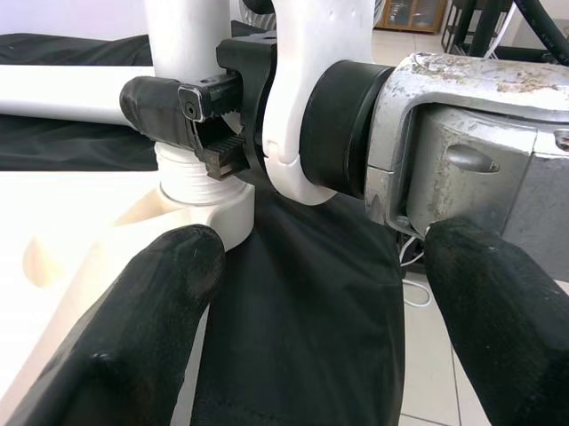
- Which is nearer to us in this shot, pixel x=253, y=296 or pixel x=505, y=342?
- Pixel x=505, y=342.
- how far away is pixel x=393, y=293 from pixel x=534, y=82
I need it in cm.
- Roughly 14.1cm.
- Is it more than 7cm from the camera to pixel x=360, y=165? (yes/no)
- Yes.
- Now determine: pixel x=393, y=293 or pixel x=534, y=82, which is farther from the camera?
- Pixel x=393, y=293.
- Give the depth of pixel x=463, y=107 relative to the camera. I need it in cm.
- Roughly 8.5cm.
